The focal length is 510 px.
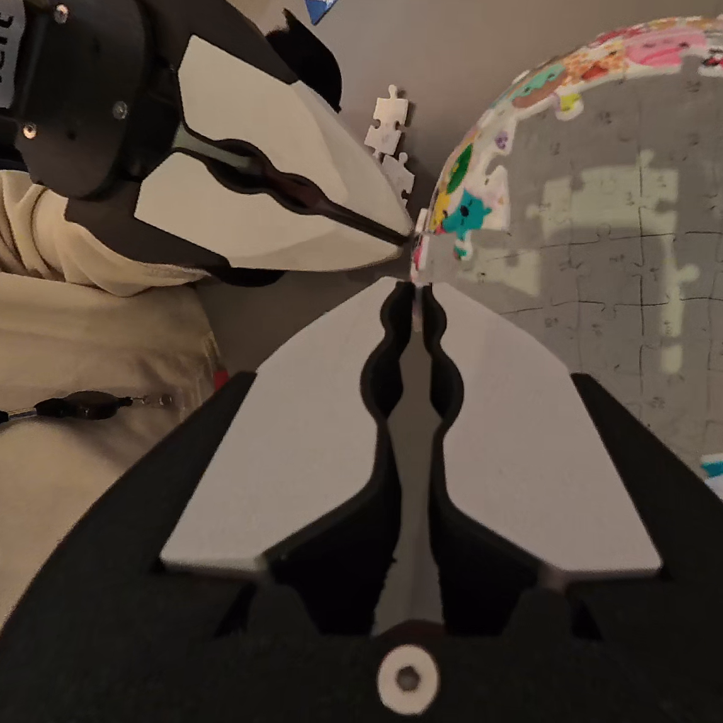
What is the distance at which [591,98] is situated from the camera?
0.323ft

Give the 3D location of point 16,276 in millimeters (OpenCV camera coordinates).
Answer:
(-241, -65, 390)

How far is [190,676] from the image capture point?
53 mm

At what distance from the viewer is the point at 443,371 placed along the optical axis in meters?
0.098

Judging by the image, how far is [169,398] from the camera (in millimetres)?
431

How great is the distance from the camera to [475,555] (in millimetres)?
69

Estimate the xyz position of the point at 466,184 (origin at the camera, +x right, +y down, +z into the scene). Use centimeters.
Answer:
(2.7, -4.5, 12.1)

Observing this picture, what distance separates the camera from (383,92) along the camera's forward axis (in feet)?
0.944

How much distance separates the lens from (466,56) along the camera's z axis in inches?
9.68

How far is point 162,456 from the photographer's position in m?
0.082

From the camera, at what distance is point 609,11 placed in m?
0.195
